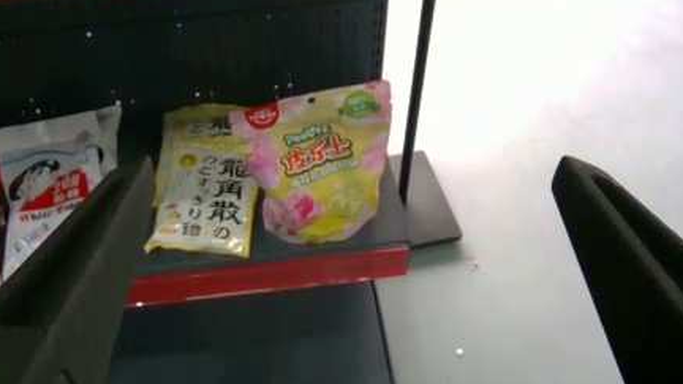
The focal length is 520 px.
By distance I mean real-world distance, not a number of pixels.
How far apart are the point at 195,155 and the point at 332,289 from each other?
1.560 ft

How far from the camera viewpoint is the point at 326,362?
0.988 meters

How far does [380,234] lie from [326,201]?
3.88 inches

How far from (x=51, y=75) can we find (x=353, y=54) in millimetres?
446

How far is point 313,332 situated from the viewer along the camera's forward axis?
1.024m

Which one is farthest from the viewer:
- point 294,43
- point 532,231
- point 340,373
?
point 532,231

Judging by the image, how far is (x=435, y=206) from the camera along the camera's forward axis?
1.353 meters

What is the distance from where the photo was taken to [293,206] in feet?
2.007

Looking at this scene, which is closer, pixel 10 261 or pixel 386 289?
pixel 10 261

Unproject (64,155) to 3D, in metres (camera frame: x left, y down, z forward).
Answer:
(0.380, -0.049, 0.692)

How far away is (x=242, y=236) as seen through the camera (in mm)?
656

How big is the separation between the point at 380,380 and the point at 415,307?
0.846 ft

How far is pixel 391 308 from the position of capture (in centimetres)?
118.7

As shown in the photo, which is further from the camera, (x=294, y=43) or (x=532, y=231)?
(x=532, y=231)

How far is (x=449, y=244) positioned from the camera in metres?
1.295

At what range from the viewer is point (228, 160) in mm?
726

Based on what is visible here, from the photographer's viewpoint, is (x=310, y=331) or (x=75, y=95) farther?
(x=310, y=331)

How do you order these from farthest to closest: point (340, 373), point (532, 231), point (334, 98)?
1. point (532, 231)
2. point (340, 373)
3. point (334, 98)

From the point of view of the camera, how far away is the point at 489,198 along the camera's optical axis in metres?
1.392

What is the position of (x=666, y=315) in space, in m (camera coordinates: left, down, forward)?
(-0.054, 0.020, 0.089)

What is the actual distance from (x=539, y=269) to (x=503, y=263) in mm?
86

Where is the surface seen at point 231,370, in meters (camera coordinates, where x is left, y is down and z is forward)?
(0.208, 0.339, 0.974)

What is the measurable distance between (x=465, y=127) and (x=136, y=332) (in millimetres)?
1042
